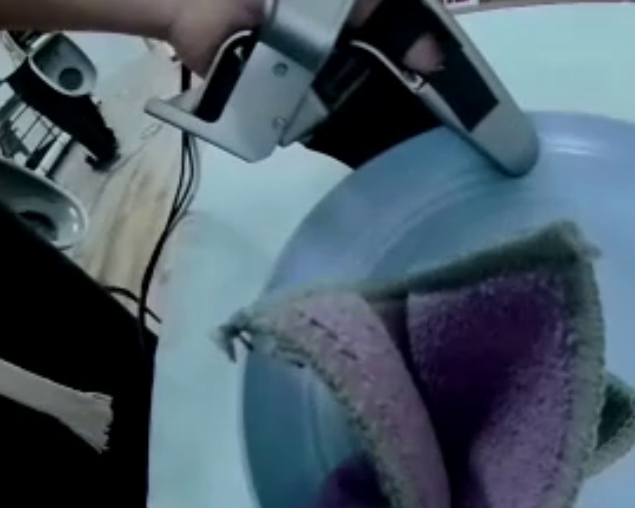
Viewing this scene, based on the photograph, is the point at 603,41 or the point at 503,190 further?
the point at 603,41

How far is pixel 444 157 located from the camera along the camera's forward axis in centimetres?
17.3

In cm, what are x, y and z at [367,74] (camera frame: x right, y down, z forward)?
(1.8, -8.0, 15.7)

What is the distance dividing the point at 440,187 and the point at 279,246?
3.88 inches

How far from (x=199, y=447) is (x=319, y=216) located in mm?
126

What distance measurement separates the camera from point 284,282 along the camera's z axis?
17.2cm

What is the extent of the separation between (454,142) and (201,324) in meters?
0.169

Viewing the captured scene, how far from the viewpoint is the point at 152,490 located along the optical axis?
6.44 inches

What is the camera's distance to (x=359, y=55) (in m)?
0.145

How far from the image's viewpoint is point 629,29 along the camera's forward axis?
0.268 m

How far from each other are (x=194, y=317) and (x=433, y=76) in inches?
6.98

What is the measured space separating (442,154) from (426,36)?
0.060 m

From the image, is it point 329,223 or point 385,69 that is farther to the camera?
point 329,223

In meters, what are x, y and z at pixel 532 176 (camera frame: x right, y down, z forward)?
(0.104, -0.044, 0.158)

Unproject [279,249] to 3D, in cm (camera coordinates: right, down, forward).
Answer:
(-2.2, -0.3, 21.9)

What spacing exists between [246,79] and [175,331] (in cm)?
14.4

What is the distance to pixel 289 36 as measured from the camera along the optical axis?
12.6 centimetres

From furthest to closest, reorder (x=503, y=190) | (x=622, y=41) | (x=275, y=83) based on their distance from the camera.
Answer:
(x=622, y=41) → (x=503, y=190) → (x=275, y=83)

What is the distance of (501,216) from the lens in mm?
159

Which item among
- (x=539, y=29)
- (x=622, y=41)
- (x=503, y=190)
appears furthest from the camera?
(x=539, y=29)

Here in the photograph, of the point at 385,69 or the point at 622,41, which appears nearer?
the point at 385,69

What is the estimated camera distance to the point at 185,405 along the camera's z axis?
18.4 cm

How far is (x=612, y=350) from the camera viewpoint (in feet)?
0.347
